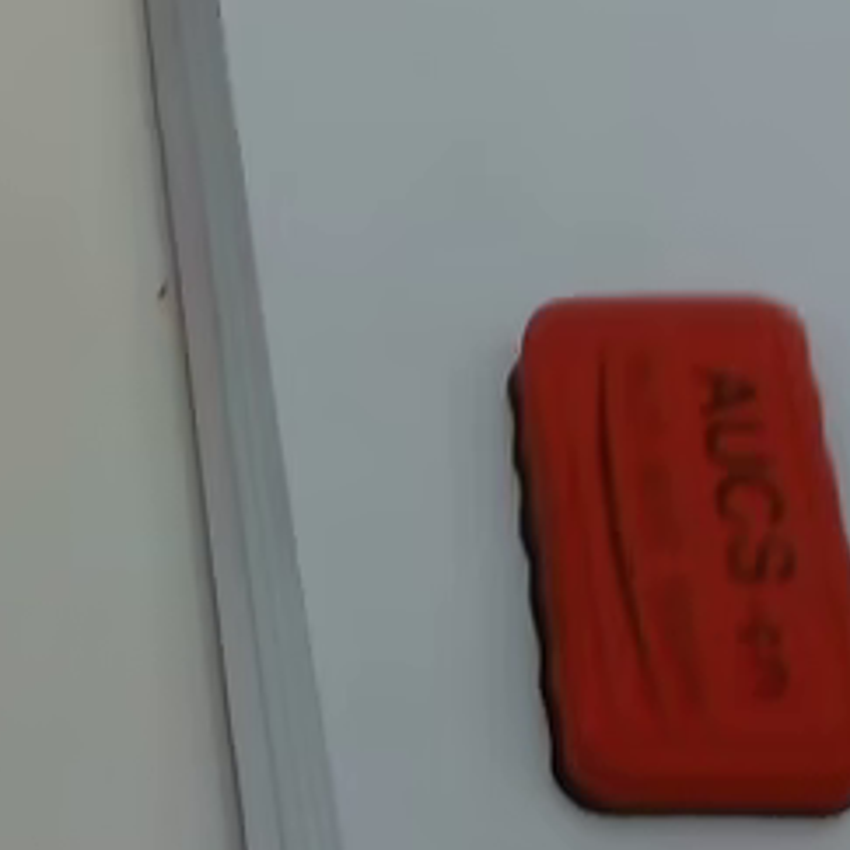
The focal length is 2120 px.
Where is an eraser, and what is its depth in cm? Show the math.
Position in the image: (708, 641)
Endpoints: (533, 577), (845, 539)
Apparent span = sqrt((845 - 533)^2 + (577 - 539)^2) = 314 px
Physical span: about 5.9 cm
Depth = focal length * physical span / apparent span = 2120 * 5.9 / 314 = 39.8 cm
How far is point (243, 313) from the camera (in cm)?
45.2
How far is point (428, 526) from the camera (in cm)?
42.6
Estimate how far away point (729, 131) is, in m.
0.486
